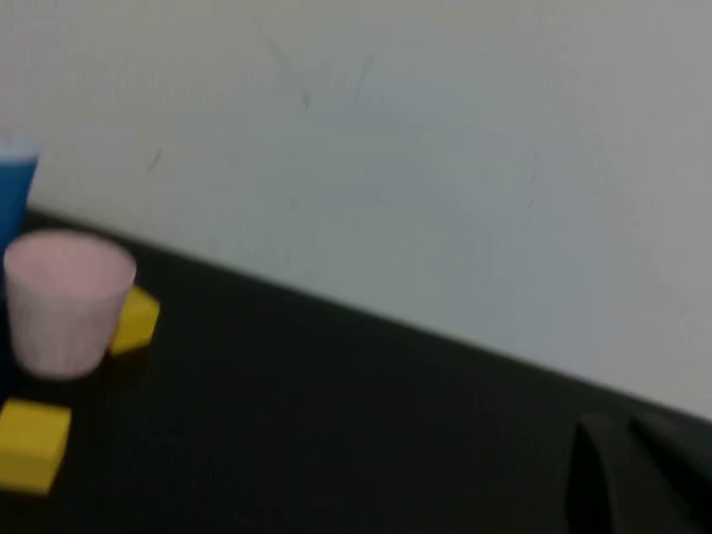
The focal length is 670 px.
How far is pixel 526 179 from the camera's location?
645mm

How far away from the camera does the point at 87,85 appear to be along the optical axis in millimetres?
630

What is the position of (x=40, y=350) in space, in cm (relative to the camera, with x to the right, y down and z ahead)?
(-21.9, 5.9, 47.0)

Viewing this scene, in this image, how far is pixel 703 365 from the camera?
73.2 centimetres

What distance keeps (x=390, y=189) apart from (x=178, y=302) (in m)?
0.227

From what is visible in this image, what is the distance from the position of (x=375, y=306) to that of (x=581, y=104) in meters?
0.281

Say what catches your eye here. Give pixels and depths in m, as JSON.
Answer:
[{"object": "pink cup", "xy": [67, 301], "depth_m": 0.448}]

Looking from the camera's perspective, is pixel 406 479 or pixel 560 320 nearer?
pixel 406 479

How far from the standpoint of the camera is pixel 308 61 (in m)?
0.607

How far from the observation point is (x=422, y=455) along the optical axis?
1.791 ft

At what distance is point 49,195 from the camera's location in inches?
26.64

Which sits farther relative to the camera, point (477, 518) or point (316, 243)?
point (316, 243)

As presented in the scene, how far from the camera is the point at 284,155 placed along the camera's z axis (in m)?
0.648

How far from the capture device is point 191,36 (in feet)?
1.984

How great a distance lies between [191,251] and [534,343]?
1.235ft

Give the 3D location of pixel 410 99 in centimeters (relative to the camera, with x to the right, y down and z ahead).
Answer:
(4.9, -15.2, 61.6)

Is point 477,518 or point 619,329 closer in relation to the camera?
point 477,518

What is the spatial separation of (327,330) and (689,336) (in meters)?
0.380
